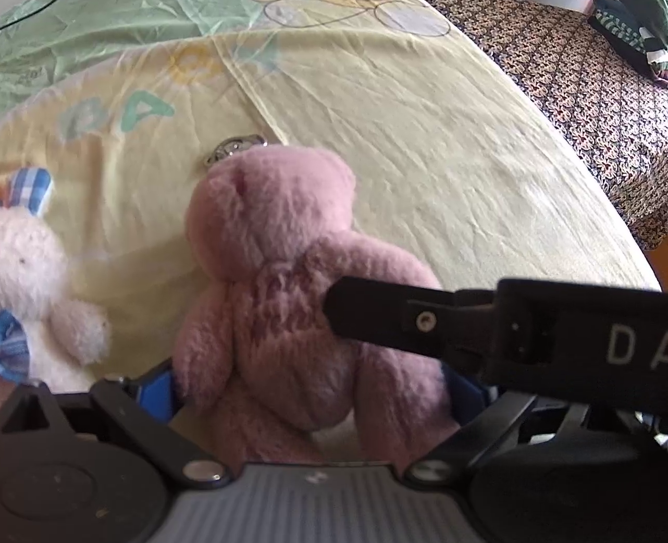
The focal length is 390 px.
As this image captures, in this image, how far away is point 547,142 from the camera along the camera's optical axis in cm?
22.7

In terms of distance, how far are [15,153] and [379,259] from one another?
0.821ft

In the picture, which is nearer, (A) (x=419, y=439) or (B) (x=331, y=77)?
(A) (x=419, y=439)

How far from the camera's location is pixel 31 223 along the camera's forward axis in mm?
115

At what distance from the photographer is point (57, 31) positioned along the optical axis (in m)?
0.251

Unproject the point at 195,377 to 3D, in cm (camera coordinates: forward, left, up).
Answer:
(11.2, 4.3, -3.3)

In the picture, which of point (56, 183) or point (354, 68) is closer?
point (56, 183)

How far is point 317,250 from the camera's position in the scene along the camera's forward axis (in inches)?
4.70

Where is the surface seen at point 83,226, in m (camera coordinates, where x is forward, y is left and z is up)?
(0.171, 0.130, 0.023)

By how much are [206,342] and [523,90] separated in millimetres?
526

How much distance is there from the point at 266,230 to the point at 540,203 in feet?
0.549

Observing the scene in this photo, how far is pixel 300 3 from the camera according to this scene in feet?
0.894

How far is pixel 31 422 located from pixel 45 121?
0.752 ft

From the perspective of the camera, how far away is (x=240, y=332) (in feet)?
0.384

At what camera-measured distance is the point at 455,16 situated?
517 millimetres

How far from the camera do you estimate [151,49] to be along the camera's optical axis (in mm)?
222

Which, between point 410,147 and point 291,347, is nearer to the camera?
point 291,347

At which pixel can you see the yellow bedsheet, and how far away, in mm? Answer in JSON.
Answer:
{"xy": [412, 135], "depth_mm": 214}
